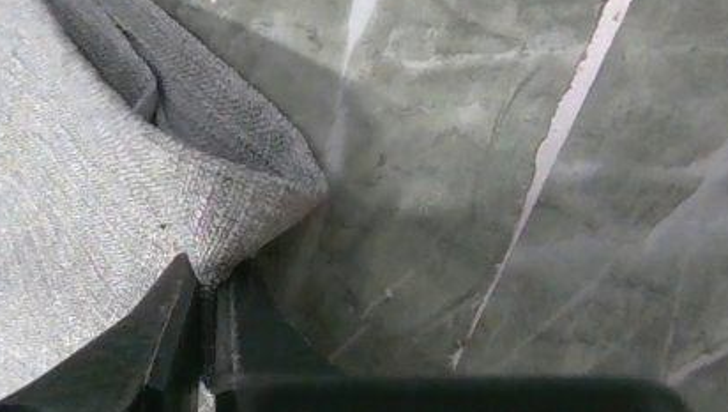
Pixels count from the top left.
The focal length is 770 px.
distance camera to the point at [287, 151] = 14 centimetres
distance camera to the point at [113, 405] = 7 centimetres
distance camera to the point at [265, 241] = 14 centimetres
distance camera to the point at [48, 129] = 18 centimetres
distance camera to the point at [204, 170] = 14 centimetres
